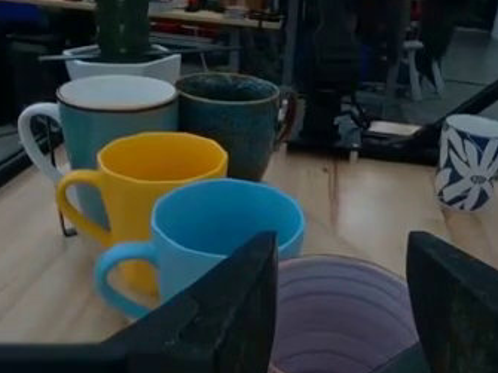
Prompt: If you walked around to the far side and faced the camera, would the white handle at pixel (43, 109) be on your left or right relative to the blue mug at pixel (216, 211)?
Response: Right

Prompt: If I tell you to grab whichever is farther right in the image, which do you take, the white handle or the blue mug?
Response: The blue mug

